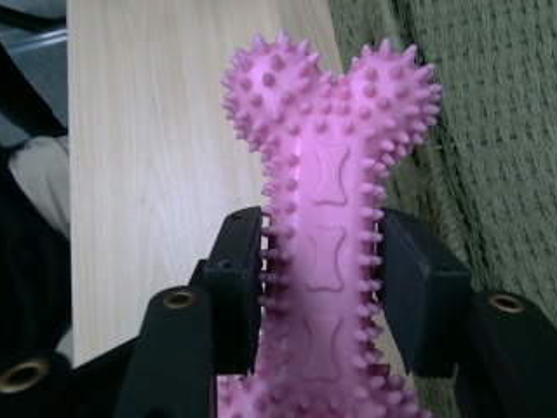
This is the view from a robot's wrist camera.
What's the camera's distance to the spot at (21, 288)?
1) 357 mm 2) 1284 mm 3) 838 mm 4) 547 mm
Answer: 1)
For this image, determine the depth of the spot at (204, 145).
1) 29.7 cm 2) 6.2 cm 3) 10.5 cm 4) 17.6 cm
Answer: 1)
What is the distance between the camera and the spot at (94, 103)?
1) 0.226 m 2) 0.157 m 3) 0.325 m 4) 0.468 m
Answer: 3)
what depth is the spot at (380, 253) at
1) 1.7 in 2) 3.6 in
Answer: 2)
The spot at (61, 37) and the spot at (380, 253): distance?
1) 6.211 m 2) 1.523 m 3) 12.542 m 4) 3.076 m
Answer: 2)
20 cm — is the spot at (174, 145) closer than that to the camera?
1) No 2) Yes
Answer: 1)
